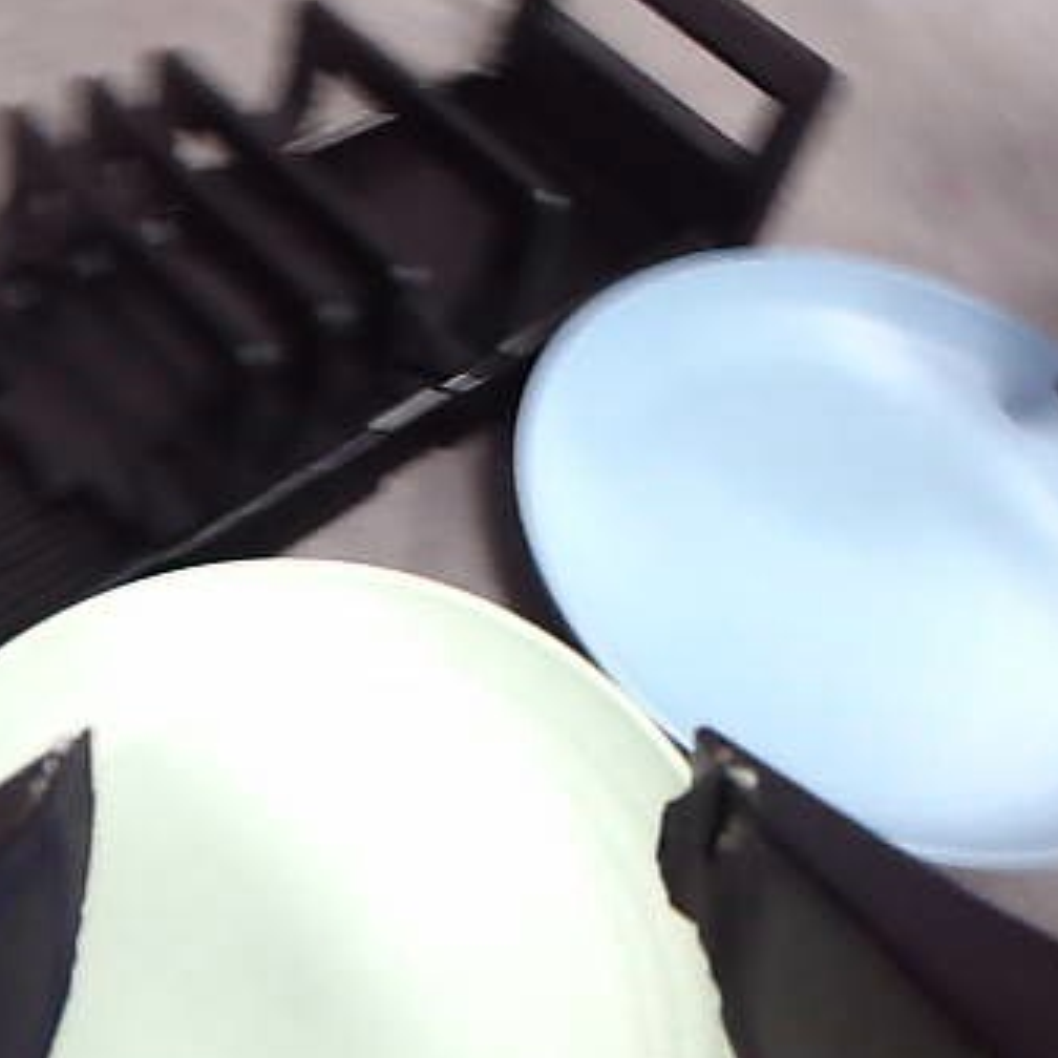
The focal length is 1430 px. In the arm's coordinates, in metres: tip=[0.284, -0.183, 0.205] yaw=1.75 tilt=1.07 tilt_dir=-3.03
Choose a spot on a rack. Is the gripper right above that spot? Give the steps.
Rack: pixel (20, 414)
Spot straight below the gripper: below the image
Gap right in the image ≈ -0.079 m
Gap up in the image ≈ 0.196 m
Image right, in the arm's axes = (cos(yaw), sin(yaw)) = (cos(1.75), sin(1.75)) = (-0.178, 0.984)
Image up, in the arm's axes = (-sin(yaw), cos(yaw)) = (-0.984, -0.178)
Move = gap right × image right + gap up × image up = -0.079 × (-0.178, 0.984) + 0.196 × (-0.984, -0.178) = (-0.179, -0.113) m
Target = tip + move = (0.284, -0.183) + (-0.179, -0.113) = (0.105, -0.296) m
Distance to move = √((-0.179)² + (-0.113)²) = 0.212 m
Lined up (within 0.02 m)? 0.212 ≥ 0.02, so no
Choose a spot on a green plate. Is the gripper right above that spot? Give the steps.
Green plate: pixel (303, 946)
Spot straight below the gripper: below the image
Gap right in the image ≈ 0.003 m
Gap up in the image ≈ 0.066 m
Image right, in the arm's axes = (cos(yaw), sin(yaw)) = (cos(1.75), sin(1.75)) = (-0.178, 0.984)
Image up, in the arm's axes = (-sin(yaw), cos(yaw)) = (-0.984, -0.178)
Move = gap right × image right + gap up × image up = 0.003 × (-0.178, 0.984) + 0.066 × (-0.984, -0.178) = (-0.065, -0.009) m
Target = tip + move = (0.284, -0.183) + (-0.065, -0.009) = (0.219, -0.192) m
Distance to move = √((-0.065)² + (-0.009)²) = 0.066 m
Lined up (within 0.02 m)? 0.066 ≥ 0.02, so no
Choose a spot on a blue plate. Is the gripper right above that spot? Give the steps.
Blue plate: pixel (892, 549)
Spot straight below the gripper: below the image
Gap right in the image ≈ 0.168 m
Gap up in the image ≈ 0.191 m
Image right, in the arm's axes = (cos(yaw), sin(yaw)) = (cos(1.75), sin(1.75)) = (-0.178, 0.984)
Image up, in the arm's axes = (-sin(yaw), cos(yaw)) = (-0.984, -0.178)
Move = gap right × image right + gap up × image up = 0.168 × (-0.178, 0.984) + 0.191 × (-0.984, -0.178) = (-0.218, 0.131) m
Target = tip + move = (0.284, -0.183) + (-0.218, 0.131) = (0.066, -0.052) m
Distance to move = √((-0.218)² + 0.131²) = 0.254 m
Lined up (within 0.02 m)? 0.254 ≥ 0.02, so no
